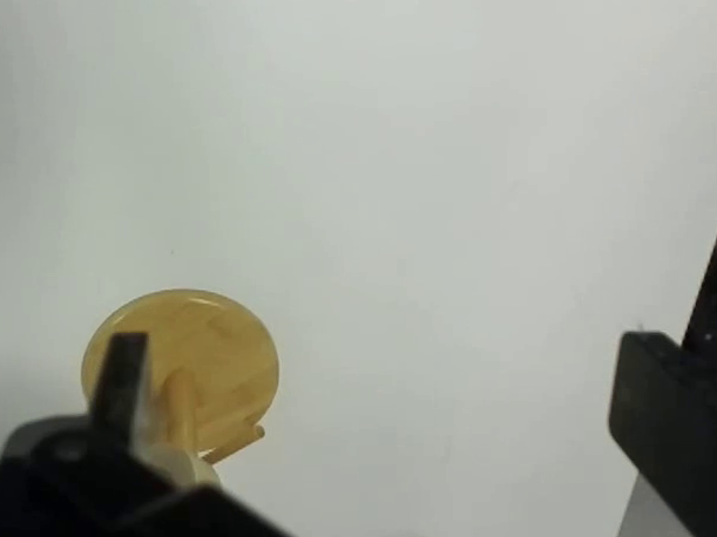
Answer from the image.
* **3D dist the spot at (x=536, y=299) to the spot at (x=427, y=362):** 10.4 cm
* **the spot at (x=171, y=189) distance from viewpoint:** 63.9 cm
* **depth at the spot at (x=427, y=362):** 76.3 cm
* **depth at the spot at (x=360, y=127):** 64.4 cm
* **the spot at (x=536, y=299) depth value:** 75.0 cm
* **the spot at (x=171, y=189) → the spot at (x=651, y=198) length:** 37.4 cm
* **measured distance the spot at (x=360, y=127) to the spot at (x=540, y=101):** 13.2 cm
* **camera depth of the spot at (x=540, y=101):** 66.1 cm
